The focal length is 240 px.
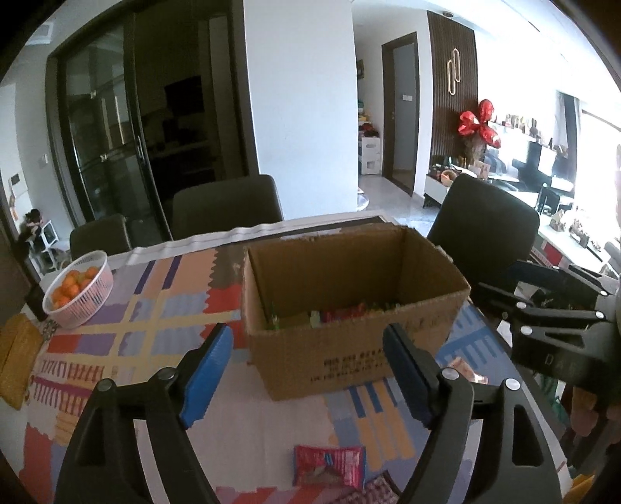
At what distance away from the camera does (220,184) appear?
71.7 centimetres

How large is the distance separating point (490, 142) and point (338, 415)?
269.1 centimetres

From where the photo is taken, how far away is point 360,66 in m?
2.891

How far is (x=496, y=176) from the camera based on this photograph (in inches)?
88.97

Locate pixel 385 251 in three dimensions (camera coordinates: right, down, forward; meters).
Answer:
(0.113, -0.018, 0.333)

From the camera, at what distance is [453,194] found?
2.293ft

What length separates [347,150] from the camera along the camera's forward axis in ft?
4.222

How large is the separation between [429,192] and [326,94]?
165.5cm

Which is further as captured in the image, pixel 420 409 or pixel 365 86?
pixel 365 86

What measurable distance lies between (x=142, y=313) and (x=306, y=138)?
1.190 m

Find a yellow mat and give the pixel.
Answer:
[14, 353]

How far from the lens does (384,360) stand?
0.805ft

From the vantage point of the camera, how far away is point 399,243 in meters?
0.329

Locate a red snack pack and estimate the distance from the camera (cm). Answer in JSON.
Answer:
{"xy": [330, 468], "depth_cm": 18.6}

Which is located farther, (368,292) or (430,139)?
(430,139)

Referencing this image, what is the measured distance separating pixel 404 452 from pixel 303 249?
293mm

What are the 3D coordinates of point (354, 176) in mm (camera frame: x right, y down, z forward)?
(290, -541, 1392)

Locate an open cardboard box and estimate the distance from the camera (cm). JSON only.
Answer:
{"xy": [349, 349], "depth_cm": 21.3}

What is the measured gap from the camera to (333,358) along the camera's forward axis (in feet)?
0.719

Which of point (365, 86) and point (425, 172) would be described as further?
point (365, 86)
